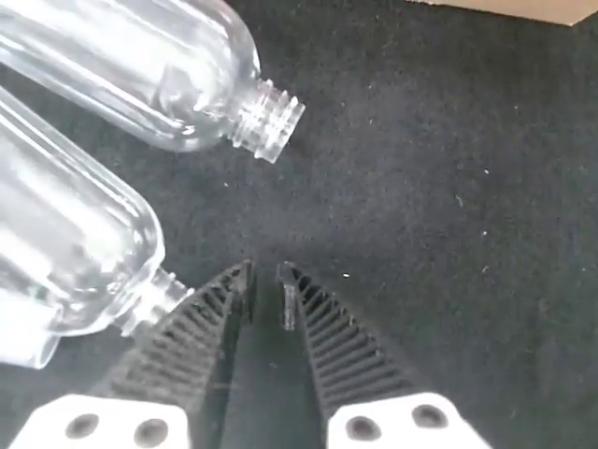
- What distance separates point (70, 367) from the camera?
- 12cm
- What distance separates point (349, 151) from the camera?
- 14cm
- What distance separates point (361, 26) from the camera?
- 14cm
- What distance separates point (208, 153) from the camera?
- 13cm
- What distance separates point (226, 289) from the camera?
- 11cm
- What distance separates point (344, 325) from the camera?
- 10cm
